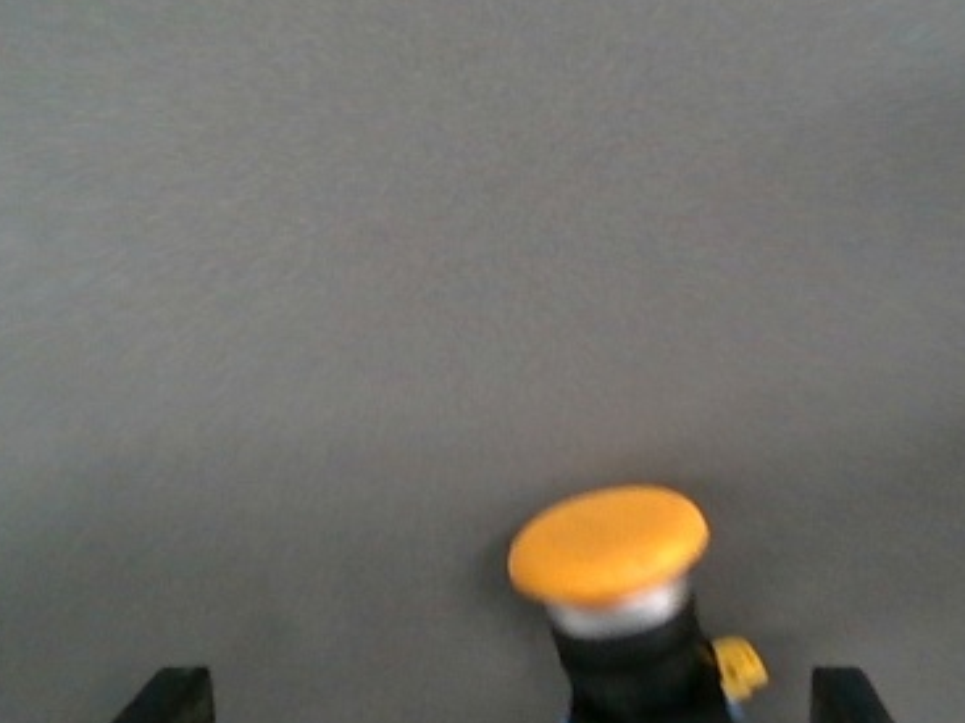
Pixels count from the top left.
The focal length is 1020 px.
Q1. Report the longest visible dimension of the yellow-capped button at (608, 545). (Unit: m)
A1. roughly 0.038 m

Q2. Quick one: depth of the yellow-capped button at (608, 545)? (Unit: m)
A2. roughly 0.197 m

